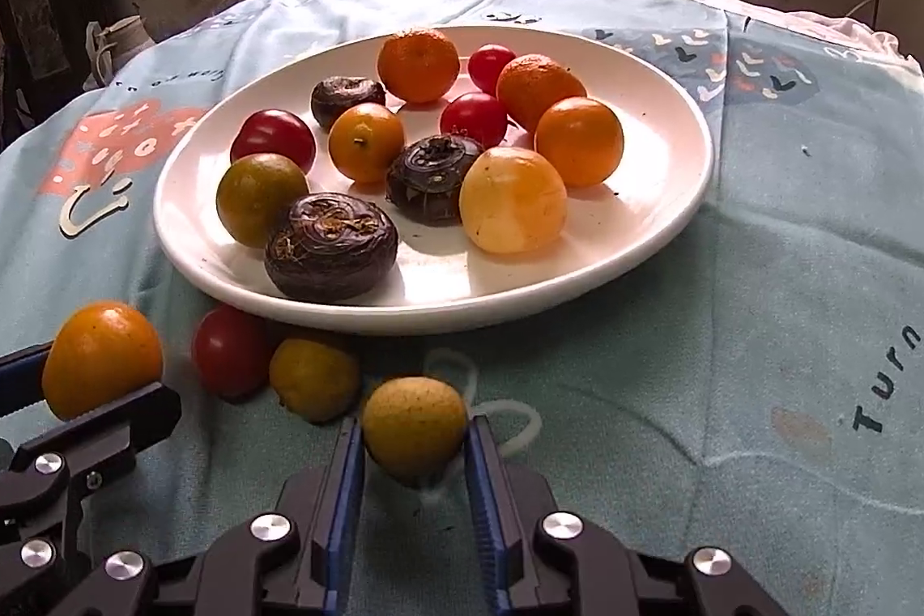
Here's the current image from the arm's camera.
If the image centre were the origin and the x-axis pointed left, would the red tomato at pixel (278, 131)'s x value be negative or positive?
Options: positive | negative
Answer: positive
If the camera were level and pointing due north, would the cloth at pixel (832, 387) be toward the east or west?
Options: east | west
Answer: east
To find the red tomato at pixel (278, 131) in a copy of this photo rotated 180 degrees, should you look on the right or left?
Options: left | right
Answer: right
